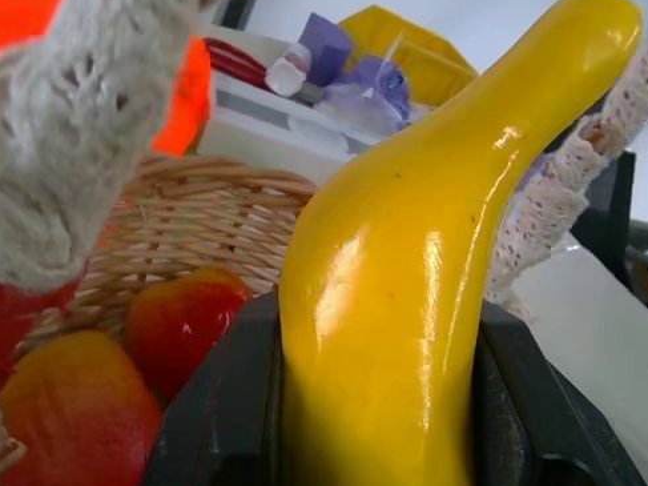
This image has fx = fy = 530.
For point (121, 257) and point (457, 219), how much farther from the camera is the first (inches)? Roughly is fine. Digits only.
6
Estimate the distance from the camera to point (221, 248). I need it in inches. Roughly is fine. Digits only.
10
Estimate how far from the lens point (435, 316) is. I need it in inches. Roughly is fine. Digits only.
3
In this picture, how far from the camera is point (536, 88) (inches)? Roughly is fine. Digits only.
3
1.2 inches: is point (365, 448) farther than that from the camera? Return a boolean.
True
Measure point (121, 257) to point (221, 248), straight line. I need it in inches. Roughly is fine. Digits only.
2
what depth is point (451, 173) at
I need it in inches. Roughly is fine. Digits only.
3
